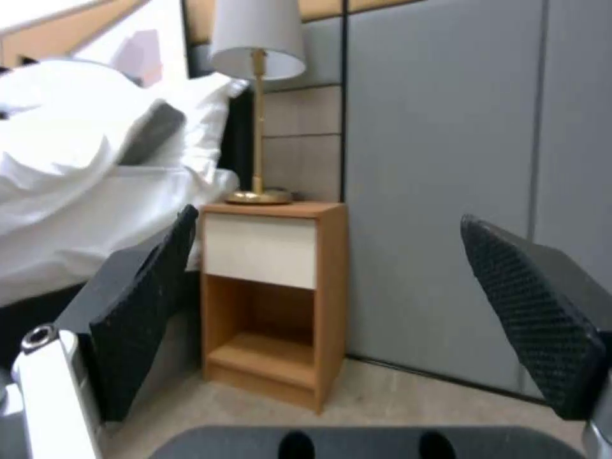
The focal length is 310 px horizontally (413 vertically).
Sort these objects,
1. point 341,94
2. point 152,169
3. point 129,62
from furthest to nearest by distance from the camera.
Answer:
1. point 129,62
2. point 341,94
3. point 152,169

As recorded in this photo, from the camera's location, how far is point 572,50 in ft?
2.639

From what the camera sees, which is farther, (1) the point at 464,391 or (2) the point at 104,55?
(2) the point at 104,55

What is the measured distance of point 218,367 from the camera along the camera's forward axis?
1.001 m

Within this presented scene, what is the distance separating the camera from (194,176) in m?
0.955

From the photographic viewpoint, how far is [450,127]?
93.8 centimetres

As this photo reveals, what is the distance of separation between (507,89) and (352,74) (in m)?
0.461

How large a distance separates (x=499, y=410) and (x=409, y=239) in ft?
1.426

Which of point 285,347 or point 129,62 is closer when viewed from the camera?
point 285,347

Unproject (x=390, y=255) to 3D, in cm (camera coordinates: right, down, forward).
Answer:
(28.2, 6.8, 103.8)

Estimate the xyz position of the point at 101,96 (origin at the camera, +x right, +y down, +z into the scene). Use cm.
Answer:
(-49.2, -23.8, 73.8)

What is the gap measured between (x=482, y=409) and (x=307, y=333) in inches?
22.71

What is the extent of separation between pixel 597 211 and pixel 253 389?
3.359 ft

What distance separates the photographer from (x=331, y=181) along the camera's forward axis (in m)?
1.098

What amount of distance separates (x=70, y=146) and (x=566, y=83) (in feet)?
3.942

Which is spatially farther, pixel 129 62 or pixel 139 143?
pixel 129 62

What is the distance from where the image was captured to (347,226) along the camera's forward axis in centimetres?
107.7

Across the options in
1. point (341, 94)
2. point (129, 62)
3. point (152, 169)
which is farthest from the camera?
point (129, 62)

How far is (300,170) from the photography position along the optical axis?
1143 mm

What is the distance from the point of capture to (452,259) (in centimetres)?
95.9

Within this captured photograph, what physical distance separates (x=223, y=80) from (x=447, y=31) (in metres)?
0.749

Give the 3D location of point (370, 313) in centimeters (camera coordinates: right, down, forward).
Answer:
(22.2, 22.3, 108.1)

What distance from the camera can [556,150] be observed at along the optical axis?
83.1 centimetres
